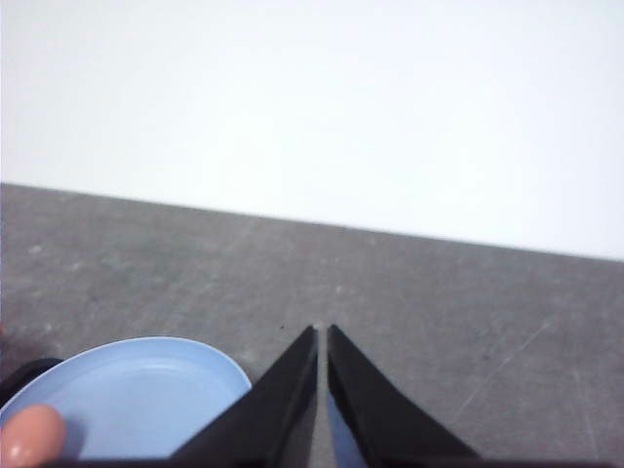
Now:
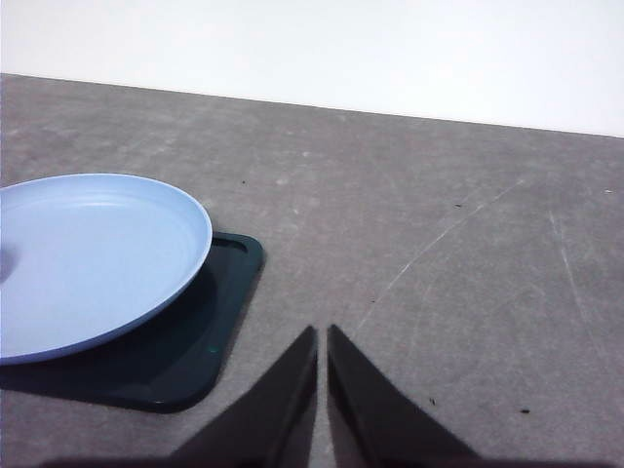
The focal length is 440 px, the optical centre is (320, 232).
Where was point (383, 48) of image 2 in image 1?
[410, 180]
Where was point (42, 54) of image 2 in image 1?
[101, 175]
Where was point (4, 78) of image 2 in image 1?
[66, 197]
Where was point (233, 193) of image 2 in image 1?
[273, 342]
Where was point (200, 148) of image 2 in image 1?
[242, 284]
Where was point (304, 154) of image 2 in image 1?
[337, 289]
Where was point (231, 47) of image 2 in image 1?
[271, 175]
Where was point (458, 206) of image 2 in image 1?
[485, 359]
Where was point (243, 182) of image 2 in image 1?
[281, 328]
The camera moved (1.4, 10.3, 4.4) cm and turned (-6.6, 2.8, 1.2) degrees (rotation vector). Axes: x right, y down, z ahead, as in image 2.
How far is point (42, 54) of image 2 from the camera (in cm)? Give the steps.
Same point in image 1: (101, 175)
Lens distortion: small
Without the rotation = (101, 175) rotated by (6.6, -2.8, -1.2) degrees = (67, 125)
Disparity in y = 125 - 54 = 71 px
Pixels from centre = 125 - 232 = -107 px
Depth = (focal length × move down - pixels from centre × move ahead) / disparity = (440 × 10.3 - (-107) × 4.4) / 71 = (4532 - (-470.8)) / 71 = 5002.8 / 71 = 70.5 cm
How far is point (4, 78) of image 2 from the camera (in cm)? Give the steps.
Same point in image 1: (66, 197)
Lens distortion: small
Without the rotation = (66, 197) rotated by (6.6, -2.8, -1.2) degrees = (31, 149)
Disparity in y = 149 - 78 = 71 px
Pixels from centre = 149 - 232 = -83 px
Depth = (focal length × move down - pixels from centre × move ahead) / disparity = (440 × 10.3 - (-83) × 4.4) / 71 = (4532 - (-365.2)) / 71 = 4897.2 / 71 = 69.0 cm
